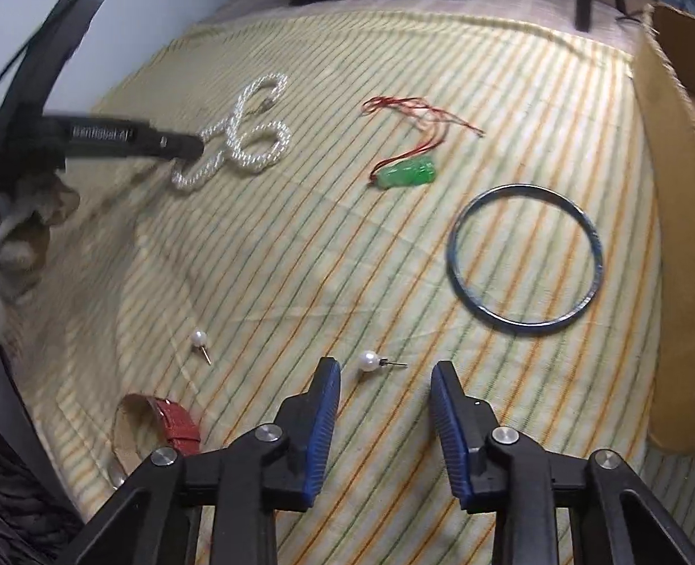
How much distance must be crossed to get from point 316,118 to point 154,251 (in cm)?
13.8

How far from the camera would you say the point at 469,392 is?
12.2 centimetres

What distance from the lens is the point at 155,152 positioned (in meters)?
0.199

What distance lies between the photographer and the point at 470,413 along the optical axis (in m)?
0.085

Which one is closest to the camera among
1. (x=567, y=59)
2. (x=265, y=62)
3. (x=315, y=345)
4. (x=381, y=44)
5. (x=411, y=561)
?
(x=411, y=561)

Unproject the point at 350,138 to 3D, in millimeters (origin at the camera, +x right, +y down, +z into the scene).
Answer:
(1, -83, 192)

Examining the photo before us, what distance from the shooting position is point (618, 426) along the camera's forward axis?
0.096 m

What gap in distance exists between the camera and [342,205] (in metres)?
0.173

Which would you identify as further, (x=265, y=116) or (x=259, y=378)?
(x=265, y=116)

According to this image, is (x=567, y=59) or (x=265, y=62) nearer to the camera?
(x=567, y=59)

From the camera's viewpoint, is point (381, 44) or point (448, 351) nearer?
point (448, 351)

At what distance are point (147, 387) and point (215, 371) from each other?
0.170ft

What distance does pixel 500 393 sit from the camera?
118 mm

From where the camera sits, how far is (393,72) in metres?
0.211

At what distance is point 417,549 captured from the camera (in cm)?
10.3

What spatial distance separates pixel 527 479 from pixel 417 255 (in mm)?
107

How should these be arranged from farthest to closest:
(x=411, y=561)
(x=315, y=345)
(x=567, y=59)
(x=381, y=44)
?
1. (x=381, y=44)
2. (x=567, y=59)
3. (x=315, y=345)
4. (x=411, y=561)

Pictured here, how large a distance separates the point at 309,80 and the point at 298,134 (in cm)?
6.6

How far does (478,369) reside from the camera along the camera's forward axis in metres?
0.124

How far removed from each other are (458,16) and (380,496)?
33.4cm

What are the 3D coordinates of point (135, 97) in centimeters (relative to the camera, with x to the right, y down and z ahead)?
(-27.1, -22.7, 33.5)

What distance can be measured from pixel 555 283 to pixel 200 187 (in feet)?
0.707

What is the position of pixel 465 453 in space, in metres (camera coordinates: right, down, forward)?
(0.026, 0.040, 0.071)
